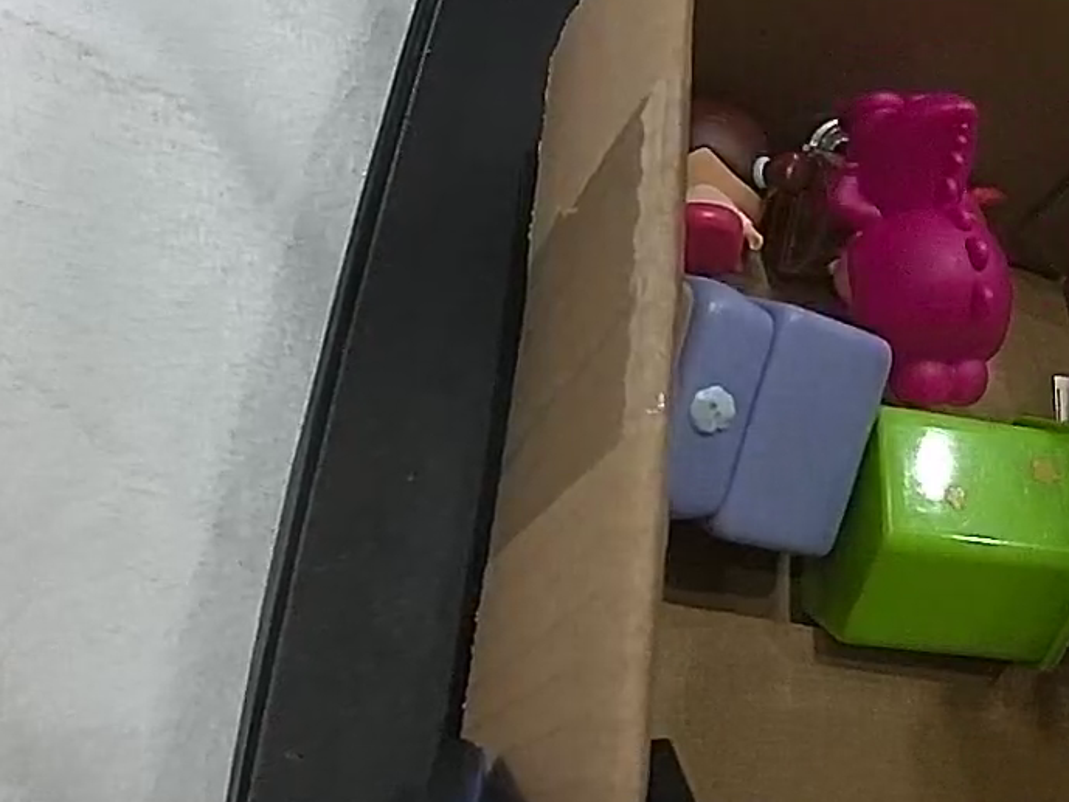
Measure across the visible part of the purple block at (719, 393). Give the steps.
Real span ~ 3.6 cm
Endpoints: (704, 516), (732, 288)
Span in the image = sqrt((732 - 704)**2 + (516 - 288)**2) = 230 px
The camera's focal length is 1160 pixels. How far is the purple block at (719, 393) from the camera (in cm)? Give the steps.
Depth = focal length * real span / span in the image = 1160 * 3.6 / 230 = 18.2 cm
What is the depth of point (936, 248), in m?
0.20
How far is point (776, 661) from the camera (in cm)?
20.3
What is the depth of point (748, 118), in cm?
22.5
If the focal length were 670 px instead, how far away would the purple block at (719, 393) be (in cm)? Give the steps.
Depth = focal length * real span / span in the image = 670 * 3.6 / 230 = 10.5 cm
